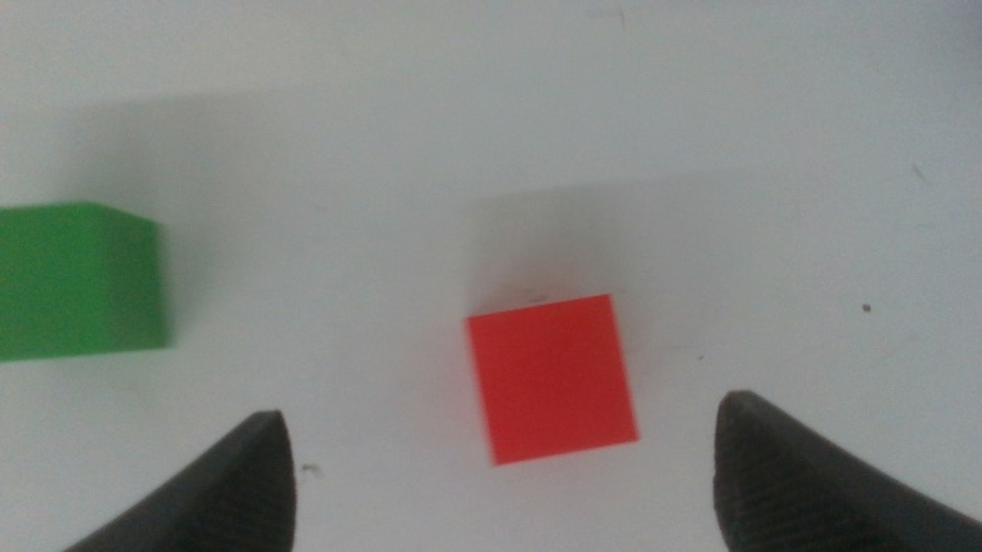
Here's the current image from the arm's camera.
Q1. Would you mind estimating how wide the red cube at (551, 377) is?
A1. The span of the red cube at (551, 377) from edge to edge is 4.9cm.

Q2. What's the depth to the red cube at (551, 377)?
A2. Relative to the camera, the red cube at (551, 377) sits at a depth of 22.4cm.

